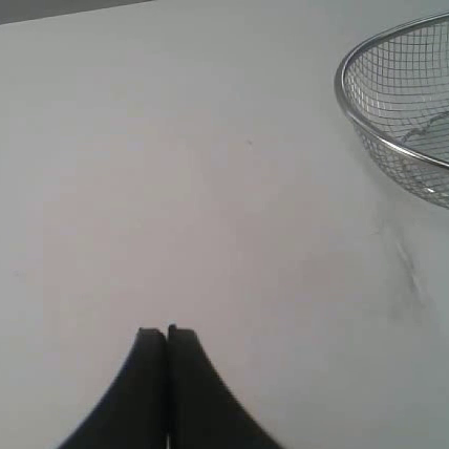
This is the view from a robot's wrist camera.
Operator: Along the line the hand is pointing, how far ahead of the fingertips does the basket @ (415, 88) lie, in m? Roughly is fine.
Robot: Approximately 0.34 m.
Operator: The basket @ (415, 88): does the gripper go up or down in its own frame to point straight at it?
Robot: Go up.
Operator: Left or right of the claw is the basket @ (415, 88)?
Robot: Easy: right.
